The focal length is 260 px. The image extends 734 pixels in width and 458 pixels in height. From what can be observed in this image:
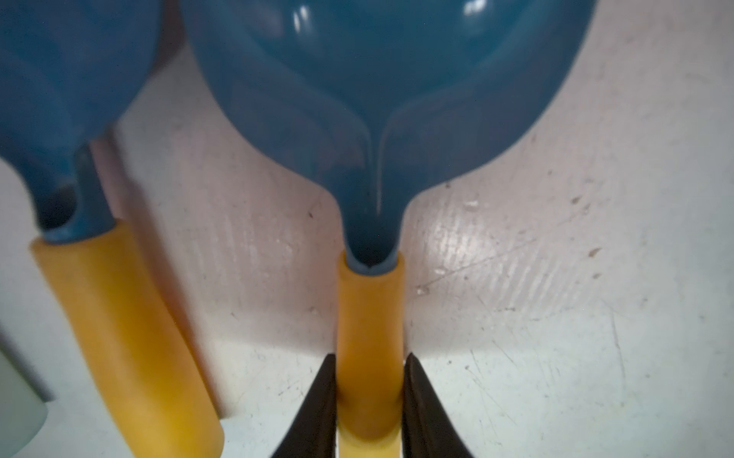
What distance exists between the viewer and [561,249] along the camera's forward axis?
0.079 meters

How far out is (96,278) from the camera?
2.58 inches

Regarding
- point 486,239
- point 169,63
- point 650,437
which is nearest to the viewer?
point 169,63

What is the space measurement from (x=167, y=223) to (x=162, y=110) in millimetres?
31

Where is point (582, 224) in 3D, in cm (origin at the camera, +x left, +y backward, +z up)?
(-6.3, -7.5, 0.0)

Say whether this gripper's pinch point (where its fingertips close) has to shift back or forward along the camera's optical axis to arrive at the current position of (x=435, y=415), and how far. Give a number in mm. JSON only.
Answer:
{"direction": "back", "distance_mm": 30}

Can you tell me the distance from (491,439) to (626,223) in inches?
4.42

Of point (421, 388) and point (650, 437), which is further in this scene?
point (650, 437)

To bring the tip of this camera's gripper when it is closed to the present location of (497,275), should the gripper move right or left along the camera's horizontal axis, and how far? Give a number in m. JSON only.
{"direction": "right", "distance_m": 0.043}

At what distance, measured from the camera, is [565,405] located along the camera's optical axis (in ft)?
0.371

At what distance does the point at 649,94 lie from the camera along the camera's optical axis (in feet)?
0.200

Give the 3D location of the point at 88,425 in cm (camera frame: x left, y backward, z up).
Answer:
(13.0, -11.9, -8.7)

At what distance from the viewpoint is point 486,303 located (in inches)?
3.54

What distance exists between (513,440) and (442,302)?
0.093 metres

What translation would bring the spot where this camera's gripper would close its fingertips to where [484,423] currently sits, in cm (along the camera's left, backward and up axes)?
(-5.5, -2.5, -3.7)

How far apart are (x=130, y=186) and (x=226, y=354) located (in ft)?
0.217

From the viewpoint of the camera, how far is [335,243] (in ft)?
0.263

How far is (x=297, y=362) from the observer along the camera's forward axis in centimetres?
10.3

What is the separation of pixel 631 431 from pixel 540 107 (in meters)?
0.158

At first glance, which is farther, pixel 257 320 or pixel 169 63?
pixel 257 320

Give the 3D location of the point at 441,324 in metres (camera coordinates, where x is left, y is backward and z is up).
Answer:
(-0.027, -0.095, -0.034)

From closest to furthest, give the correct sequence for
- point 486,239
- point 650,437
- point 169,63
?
point 169,63
point 486,239
point 650,437

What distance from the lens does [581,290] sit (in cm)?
8.6

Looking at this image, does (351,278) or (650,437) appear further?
(650,437)

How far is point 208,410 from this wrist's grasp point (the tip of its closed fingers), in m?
0.064

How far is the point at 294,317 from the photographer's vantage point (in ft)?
0.305

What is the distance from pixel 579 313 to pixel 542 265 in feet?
0.088
